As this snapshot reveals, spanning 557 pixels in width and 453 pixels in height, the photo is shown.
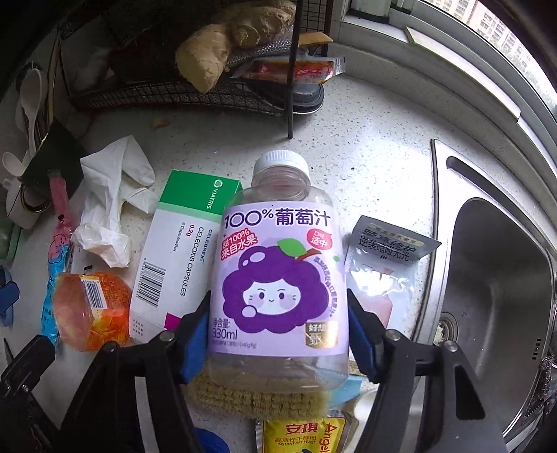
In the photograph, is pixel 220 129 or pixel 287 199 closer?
pixel 287 199

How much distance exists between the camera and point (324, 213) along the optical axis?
0.102 meters

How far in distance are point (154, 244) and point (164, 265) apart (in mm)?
20

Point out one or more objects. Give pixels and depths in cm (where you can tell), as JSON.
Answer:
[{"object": "sink", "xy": [494, 278]}, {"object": "empty grape juice bottle", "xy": [280, 264], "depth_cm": 8.8}, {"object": "table", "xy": [376, 139], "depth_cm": 17.0}]

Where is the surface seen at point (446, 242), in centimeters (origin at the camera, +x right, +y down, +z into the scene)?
(14.9, 0.4, 14.8)

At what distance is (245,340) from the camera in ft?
0.251

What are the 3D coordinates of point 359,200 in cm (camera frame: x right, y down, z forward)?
(6.1, -2.9, 15.4)

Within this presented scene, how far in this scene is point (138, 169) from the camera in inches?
6.54

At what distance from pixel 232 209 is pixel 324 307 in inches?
2.53

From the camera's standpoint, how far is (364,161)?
163mm

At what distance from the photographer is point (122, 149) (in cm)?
15.5

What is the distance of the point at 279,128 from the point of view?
17.3 cm

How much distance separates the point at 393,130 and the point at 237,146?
0.507 feet

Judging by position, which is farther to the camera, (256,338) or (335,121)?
(335,121)

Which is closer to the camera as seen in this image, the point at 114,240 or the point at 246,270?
the point at 246,270

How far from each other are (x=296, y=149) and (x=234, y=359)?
15.6 cm

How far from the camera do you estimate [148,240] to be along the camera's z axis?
0.147 m

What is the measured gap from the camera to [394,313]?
13.5 cm
